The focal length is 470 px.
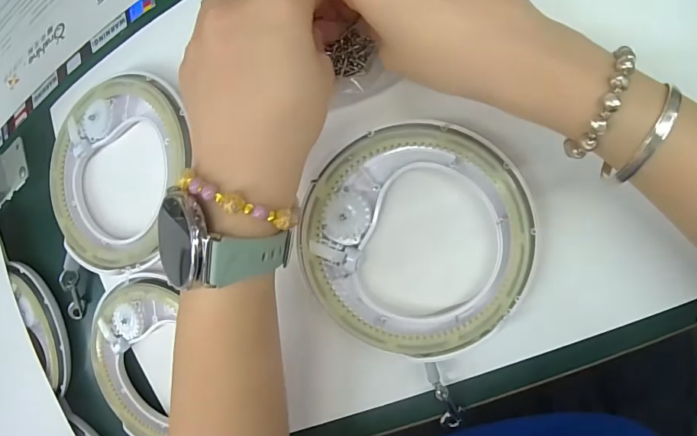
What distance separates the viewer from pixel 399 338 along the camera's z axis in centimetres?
25.7

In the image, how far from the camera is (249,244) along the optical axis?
0.592 feet

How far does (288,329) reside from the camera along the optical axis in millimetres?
302

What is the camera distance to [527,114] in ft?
0.565

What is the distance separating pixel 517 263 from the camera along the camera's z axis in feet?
0.782

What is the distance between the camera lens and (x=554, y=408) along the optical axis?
33.5 cm

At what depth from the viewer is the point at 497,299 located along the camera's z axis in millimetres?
242
